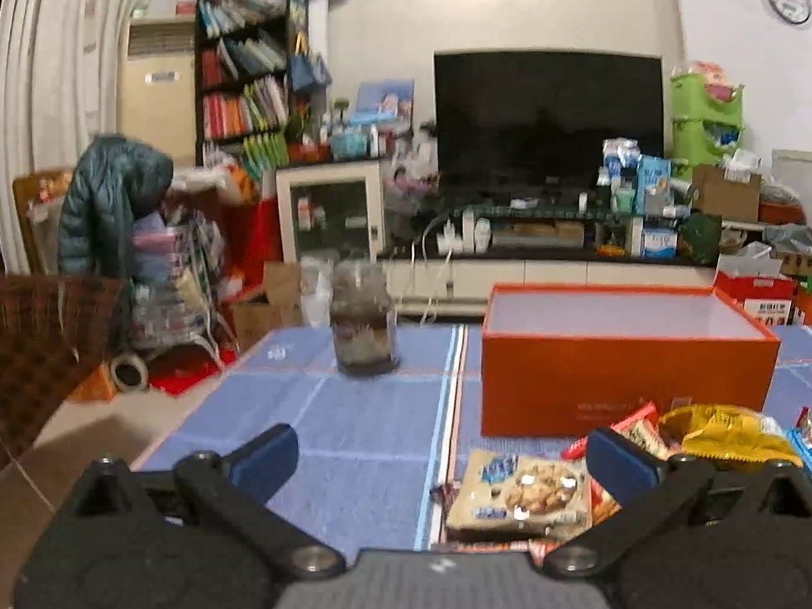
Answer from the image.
Grasp planning: width of the brown jar? Reply in plain English. Looks like 76 millimeters.
how long the brown jar in real life
Reply in plain English. About 135 millimeters, I think.
Which one is less deep in the scene, the brown jar or the orange-rimmed box? Reply in plain English. The closer one is the orange-rimmed box.
So how far away from us is the jacket in this picture? Reply in plain English. That's 996 millimeters.
